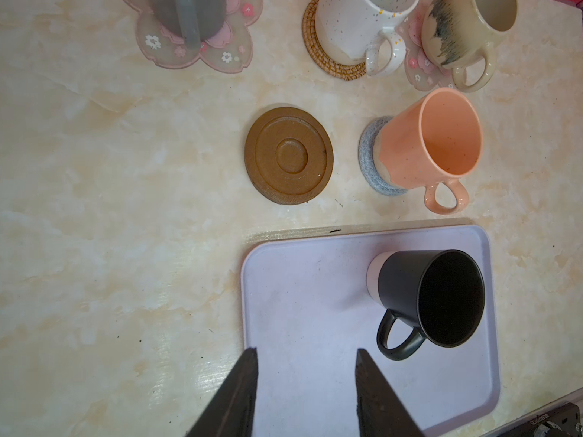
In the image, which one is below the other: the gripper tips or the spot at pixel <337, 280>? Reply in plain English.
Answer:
In the image, the gripper tips are below the spot at pixel <337, 280>.
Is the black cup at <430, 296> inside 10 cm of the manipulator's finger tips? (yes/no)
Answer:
no
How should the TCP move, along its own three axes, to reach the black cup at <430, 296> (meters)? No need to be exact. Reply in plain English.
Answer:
The hand-frame displacement from the fingertips to the black cup at <430, 296> is 0.15 m right, 0.13 m down and 0.17 m forward.
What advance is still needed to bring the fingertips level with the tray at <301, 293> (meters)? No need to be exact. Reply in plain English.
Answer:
Along the tool axis, the tray at <301, 293> sits beyond the tool tip by 0.17 m.
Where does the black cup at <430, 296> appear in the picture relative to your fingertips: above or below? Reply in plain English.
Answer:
The black cup at <430, 296> appears above the fingertips in the picture.
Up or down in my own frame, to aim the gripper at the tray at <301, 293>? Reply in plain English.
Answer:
In gripper coordinates, the vertical direction toward the tray at <301, 293> is down.
